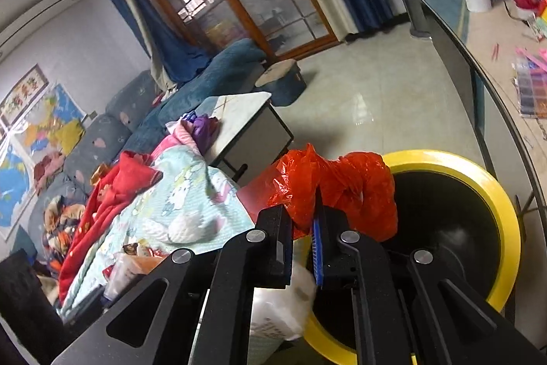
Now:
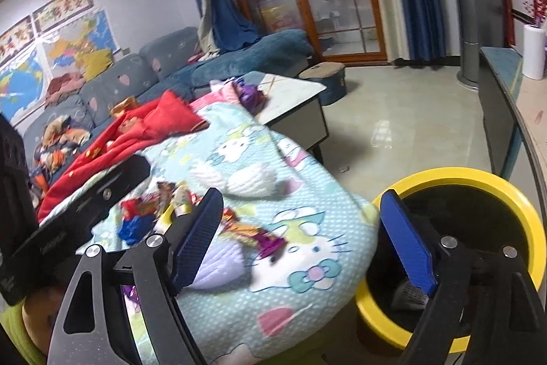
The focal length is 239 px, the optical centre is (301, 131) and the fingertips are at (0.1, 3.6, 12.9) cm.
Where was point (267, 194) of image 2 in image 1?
[199, 237]
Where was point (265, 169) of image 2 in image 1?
[189, 216]
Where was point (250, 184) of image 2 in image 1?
[181, 233]
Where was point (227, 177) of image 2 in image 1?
[168, 229]
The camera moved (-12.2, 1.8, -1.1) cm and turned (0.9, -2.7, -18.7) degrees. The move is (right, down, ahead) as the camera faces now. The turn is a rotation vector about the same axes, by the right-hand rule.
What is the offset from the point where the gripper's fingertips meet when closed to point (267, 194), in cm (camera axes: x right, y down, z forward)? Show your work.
In image 1: (199, 237)
Lens distortion: too large to triangulate
Depth by eye ~ 29.1 cm
Right of the camera ~ -4.3 cm
Down from the camera ~ 7.9 cm
From the fingertips = (right, down, depth) - fingertips = (-4.3, 7.9, 29.1) - (0.1, 3.6, 12.9) = (-4.4, 4.3, 16.2) cm
Would closing now pinch that exact spot? no
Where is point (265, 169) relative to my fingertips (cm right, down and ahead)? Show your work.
In image 1: (189, 216)
Lens distortion: too large to triangulate
Depth by eye ~ 29.2 cm
Right of the camera ~ -4.5 cm
Down from the camera ~ 4.8 cm
From the fingertips = (right, down, depth) - fingertips = (-4.5, 4.8, 29.2) - (0.1, 3.6, 12.9) = (-4.6, 1.2, 16.3) cm
Would closing now pinch that exact spot? no
